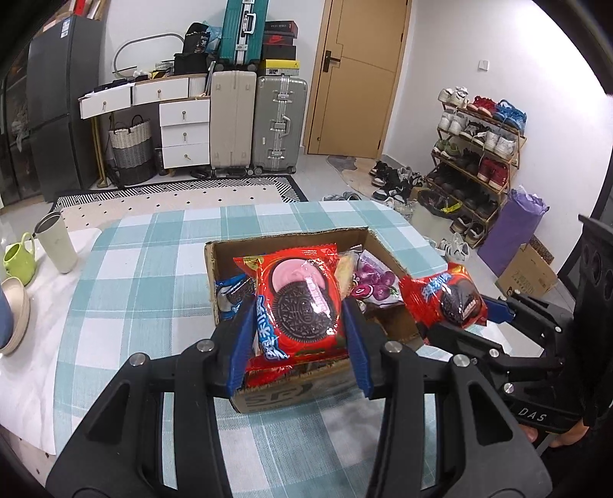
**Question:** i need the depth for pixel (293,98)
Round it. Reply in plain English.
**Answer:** 163 cm, roughly.

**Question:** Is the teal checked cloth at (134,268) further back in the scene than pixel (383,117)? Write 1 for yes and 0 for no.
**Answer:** 0

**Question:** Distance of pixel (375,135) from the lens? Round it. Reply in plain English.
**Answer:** Approximately 307 cm.

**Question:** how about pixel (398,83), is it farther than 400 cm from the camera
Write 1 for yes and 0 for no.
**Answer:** 0

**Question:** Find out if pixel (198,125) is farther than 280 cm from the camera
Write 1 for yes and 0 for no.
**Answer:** 0

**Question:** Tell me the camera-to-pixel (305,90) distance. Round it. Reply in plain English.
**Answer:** Approximately 162 cm.

